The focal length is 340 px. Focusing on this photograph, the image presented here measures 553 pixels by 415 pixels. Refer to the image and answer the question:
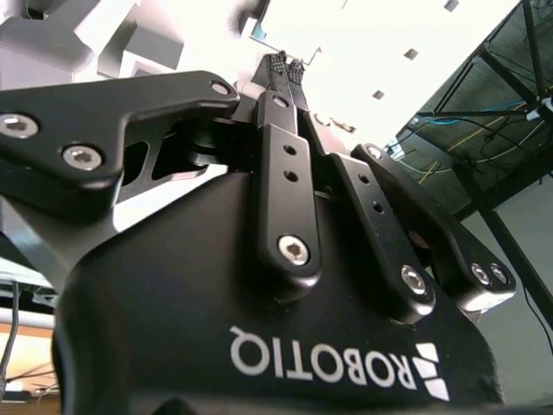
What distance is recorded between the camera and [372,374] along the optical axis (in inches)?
2.60

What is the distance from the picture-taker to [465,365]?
3.02 inches

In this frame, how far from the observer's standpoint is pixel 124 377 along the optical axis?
4.9cm

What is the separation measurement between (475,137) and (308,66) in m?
1.34

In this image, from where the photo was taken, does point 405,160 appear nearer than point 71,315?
No

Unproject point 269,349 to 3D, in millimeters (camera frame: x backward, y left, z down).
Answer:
(-61, 1, 26)

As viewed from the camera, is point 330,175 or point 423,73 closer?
point 330,175

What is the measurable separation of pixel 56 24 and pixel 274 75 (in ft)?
0.28

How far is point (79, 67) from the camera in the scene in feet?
0.41

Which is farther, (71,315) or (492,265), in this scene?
(492,265)

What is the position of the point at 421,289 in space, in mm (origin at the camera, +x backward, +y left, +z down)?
(-78, -34, 19)

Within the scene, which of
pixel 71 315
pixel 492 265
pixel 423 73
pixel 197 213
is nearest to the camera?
pixel 71 315

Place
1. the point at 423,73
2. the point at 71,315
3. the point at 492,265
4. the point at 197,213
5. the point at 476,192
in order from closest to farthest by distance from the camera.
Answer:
the point at 71,315
the point at 197,213
the point at 492,265
the point at 423,73
the point at 476,192

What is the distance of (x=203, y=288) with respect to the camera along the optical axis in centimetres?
6.5

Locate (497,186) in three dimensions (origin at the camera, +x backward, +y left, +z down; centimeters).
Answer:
(-144.3, -94.9, -8.5)

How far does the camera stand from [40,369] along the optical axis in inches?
41.71

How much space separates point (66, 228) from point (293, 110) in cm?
8.6

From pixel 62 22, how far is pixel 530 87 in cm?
147.0

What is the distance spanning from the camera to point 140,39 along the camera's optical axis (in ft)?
0.78

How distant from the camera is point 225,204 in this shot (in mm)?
84

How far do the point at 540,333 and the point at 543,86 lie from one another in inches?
29.81

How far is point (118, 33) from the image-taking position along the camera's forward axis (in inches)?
9.72

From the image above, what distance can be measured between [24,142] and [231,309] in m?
0.05
